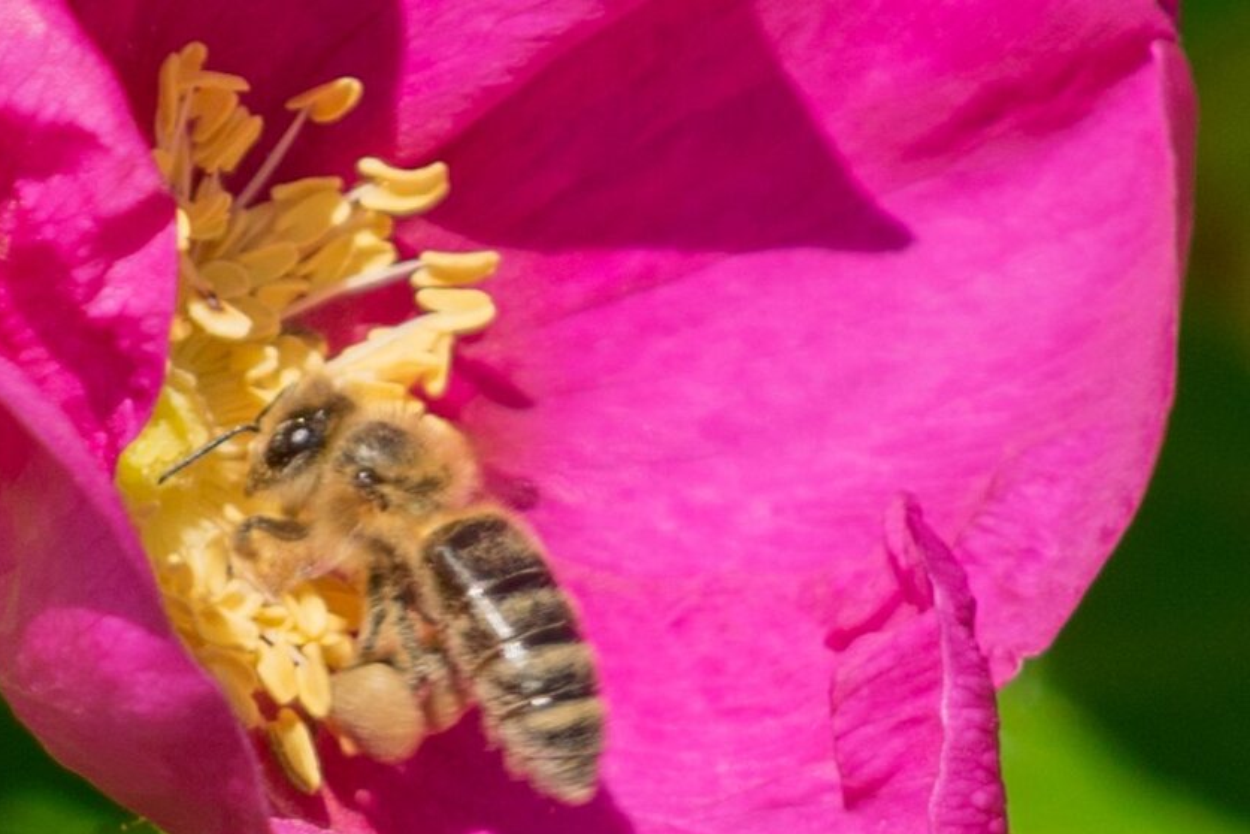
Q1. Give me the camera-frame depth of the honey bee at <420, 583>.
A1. Around 11.1 centimetres.

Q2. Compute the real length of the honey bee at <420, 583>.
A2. Around 1.3 centimetres.

